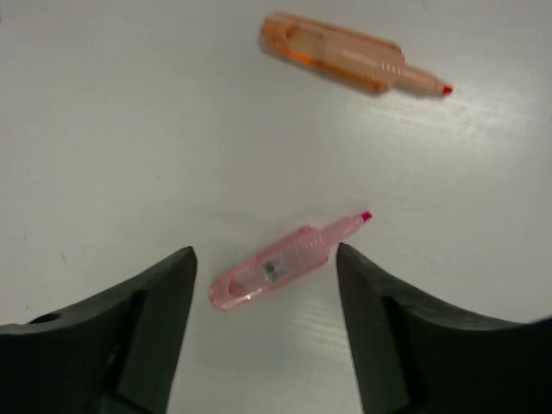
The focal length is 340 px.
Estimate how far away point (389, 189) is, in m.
0.209
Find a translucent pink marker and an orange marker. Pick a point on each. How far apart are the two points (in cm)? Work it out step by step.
Translucent pink marker: pixel (302, 252), depth ≈ 21.4 cm
Orange marker: pixel (368, 60), depth ≈ 19.6 cm
Offset across the image ≈ 11.9 cm
Depth offset = 21.4 - 19.6 = 1.8 cm
Total distance = √(offset across the image² + depth offset²) = √(11.9² + 1.8²) = 12.0 cm
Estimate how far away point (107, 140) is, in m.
0.238
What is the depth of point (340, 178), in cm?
21.3
